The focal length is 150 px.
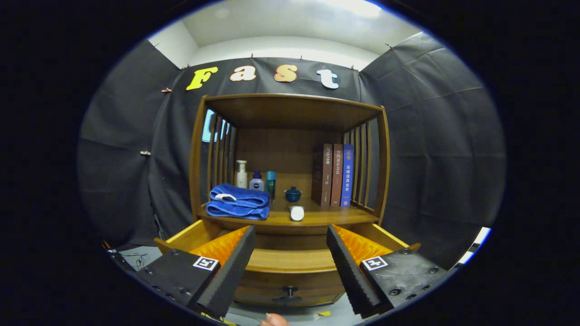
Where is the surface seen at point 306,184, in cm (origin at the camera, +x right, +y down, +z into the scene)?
(6.2, 8.7, 70.5)

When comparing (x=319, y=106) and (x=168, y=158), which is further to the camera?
(x=168, y=158)

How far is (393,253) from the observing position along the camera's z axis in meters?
0.064

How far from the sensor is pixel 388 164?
36.1cm

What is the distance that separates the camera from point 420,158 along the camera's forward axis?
2.061 feet

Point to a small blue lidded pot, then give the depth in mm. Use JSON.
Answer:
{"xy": [292, 194], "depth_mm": 582}

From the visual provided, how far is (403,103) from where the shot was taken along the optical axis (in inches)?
27.62

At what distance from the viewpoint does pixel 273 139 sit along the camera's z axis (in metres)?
0.693

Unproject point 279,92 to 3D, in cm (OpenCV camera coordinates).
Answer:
(-10.9, -68.2, 100.1)

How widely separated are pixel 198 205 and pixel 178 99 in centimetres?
130.0

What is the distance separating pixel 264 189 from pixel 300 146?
11.23 inches

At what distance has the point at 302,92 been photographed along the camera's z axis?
101.6cm

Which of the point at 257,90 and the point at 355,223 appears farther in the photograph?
the point at 257,90

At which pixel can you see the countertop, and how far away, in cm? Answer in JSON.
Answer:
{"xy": [326, 218], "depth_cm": 40.8}

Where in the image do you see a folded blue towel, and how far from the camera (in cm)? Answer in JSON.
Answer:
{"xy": [238, 202], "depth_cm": 38.2}

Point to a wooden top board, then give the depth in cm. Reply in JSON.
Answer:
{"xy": [290, 108], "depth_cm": 43.3}

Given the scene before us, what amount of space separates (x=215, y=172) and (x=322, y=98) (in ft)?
1.465

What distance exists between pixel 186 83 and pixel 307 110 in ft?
4.589

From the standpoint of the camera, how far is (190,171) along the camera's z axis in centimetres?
32.6

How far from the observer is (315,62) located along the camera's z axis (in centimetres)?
103.2

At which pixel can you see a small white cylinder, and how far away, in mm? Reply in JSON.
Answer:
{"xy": [297, 213], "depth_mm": 393}

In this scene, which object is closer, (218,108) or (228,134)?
(218,108)
